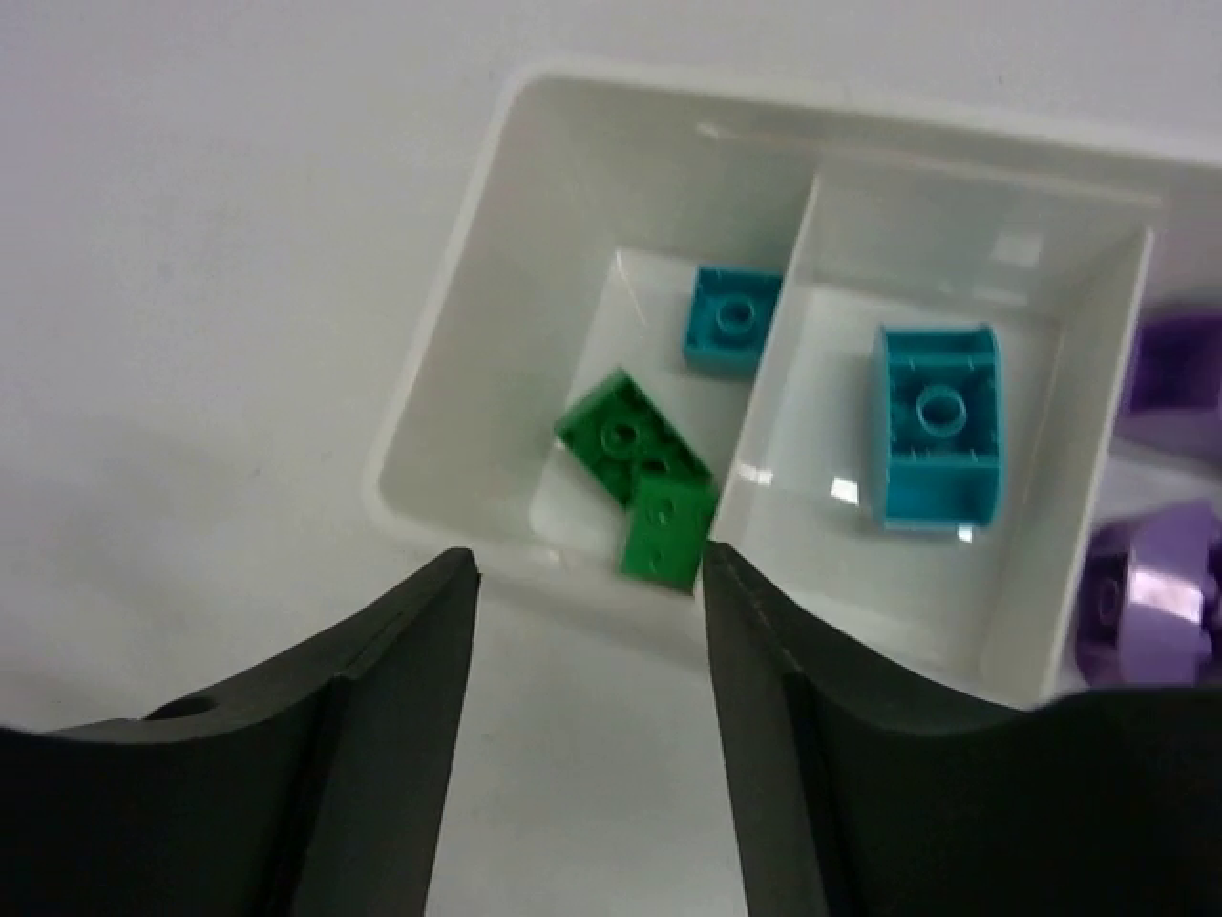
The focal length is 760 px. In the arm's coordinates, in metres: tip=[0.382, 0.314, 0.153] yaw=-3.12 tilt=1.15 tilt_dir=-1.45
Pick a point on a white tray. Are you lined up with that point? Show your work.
White tray: at (621, 180)
Going straight down, the gripper lands at: (622, 579)
Gap right in the picture ~ -0.006 m
Gap up in the picture ~ 0.135 m
Picture right, in the arm's axes = (cos(yaw), sin(yaw)) = (cos(-3.12), sin(-3.12)) = (-1.000, -0.022)
Picture up, in the arm's axes = (-sin(yaw), cos(yaw)) = (0.022, -1.000)
Move = gap right * picture right + gap up * picture up = -0.006 * (-1.000, -0.022) + 0.135 * (0.022, -1.000) = (0.009, -0.135) m
Target = tip + move = (0.382, 0.314) + (0.009, -0.135) = (0.391, 0.179) m
Length of the move = sqrt(0.009**2 + (-0.135)**2) = 0.135 m
Lined up (within 0.02 m)? 0.135 >= 0.02, so no
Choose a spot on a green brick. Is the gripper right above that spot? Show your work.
Green brick: at (613, 430)
Going straight down, the gripper lands at: (622, 579)
Gap right in the picture ~ -0.016 m
Gap up in the picture ~ 0.056 m
Picture right, in the arm's axes = (cos(yaw), sin(yaw)) = (cos(-3.12), sin(-3.12)) = (-1.000, -0.022)
Picture up, in the arm's axes = (-sin(yaw), cos(yaw)) = (0.022, -1.000)
Move = gap right * picture right + gap up * picture up = -0.016 * (-1.000, -0.022) + 0.056 * (0.022, -1.000) = (0.017, -0.056) m
Target = tip + move = (0.382, 0.314) + (0.017, -0.056) = (0.399, 0.258) m
Length of the move = sqrt(0.017**2 + (-0.056)**2) = 0.059 m
Lined up (within 0.02 m)? 0.059 >= 0.02, so no
